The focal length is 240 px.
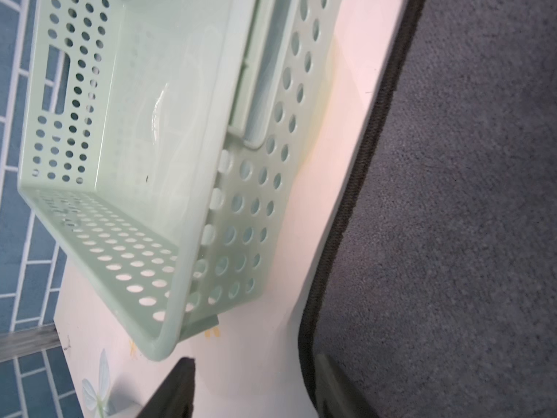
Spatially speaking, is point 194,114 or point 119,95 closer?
point 194,114

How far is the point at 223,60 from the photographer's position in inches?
3.30

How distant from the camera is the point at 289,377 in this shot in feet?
0.491

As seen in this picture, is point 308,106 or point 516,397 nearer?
point 516,397

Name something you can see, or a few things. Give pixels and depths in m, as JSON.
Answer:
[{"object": "green perforated basket", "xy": [147, 138], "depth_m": 0.244}]

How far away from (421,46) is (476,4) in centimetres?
2.2

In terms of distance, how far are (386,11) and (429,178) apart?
8.6 cm

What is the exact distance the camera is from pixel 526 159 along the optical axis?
104mm

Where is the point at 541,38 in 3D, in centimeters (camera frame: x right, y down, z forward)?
(10.0, -6.1, 10.5)

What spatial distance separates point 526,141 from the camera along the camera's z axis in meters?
0.105

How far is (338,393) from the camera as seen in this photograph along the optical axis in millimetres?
71

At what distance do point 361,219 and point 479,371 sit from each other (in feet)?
0.242

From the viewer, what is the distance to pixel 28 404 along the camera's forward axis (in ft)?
1.130

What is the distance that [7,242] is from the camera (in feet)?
1.039

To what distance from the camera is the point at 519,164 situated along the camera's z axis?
0.344 feet

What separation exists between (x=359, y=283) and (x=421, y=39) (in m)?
0.116

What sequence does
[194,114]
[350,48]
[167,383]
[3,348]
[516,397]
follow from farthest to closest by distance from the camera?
1. [3,348]
2. [194,114]
3. [350,48]
4. [516,397]
5. [167,383]

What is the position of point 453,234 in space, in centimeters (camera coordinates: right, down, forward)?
(7.6, 1.1, 11.4)
